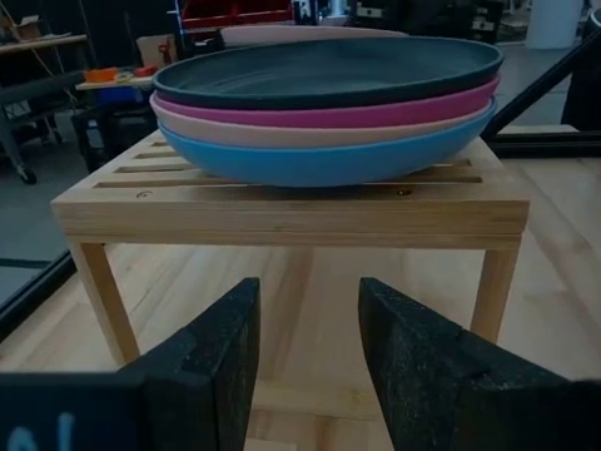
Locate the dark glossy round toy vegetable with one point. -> I'd need a view that shows the dark glossy round toy vegetable, and this one doesn't.
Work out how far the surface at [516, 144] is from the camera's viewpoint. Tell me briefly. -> 27.0 inches, roughly.
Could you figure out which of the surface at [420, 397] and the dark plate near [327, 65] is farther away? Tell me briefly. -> The dark plate near [327, 65] is the more distant one.
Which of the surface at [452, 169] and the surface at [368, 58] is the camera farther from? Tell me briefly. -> Looks like the surface at [368, 58].
